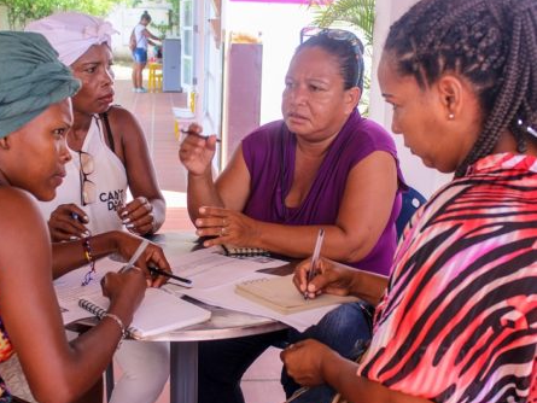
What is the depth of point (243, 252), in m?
2.307
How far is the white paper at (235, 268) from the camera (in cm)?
215.2
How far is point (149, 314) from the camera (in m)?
1.723
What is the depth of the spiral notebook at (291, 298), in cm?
187.5
